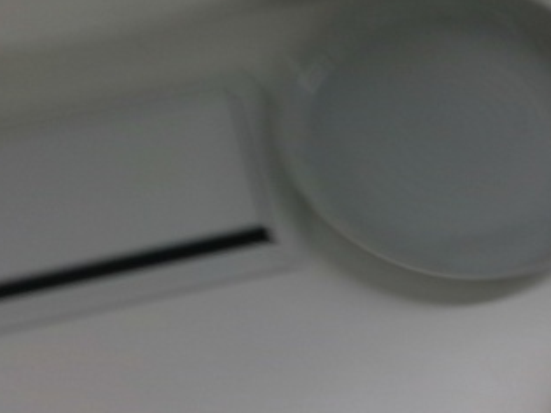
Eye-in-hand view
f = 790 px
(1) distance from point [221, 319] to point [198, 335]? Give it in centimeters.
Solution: About 1.4 centimeters, straight-line.
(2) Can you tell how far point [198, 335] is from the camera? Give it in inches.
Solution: Roughly 16.1 inches from the viewpoint.
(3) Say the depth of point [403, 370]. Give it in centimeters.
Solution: About 39.3 centimeters.
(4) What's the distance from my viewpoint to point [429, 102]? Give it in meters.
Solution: It's about 0.456 meters away.
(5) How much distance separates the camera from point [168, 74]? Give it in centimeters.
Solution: Maybe 47.9 centimeters.
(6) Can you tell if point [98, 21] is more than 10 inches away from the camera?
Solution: Yes
